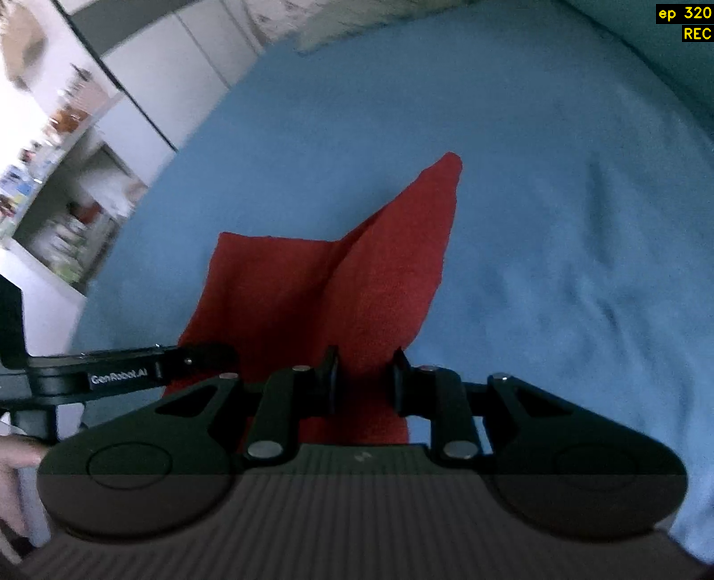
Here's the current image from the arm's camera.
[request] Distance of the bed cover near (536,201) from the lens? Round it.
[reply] 28 centimetres
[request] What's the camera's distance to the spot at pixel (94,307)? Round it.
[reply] 53 centimetres
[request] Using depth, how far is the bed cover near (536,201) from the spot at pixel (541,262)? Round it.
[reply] 7 centimetres
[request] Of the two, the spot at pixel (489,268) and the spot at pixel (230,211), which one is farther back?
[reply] the spot at pixel (230,211)
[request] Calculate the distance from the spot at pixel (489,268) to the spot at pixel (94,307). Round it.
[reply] 74 centimetres
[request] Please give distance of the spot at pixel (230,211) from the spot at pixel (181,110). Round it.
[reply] 89 centimetres
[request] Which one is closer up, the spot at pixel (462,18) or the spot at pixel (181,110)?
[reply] the spot at pixel (462,18)
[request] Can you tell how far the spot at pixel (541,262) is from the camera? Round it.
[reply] 25 centimetres
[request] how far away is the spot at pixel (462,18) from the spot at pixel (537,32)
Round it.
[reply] 29 centimetres
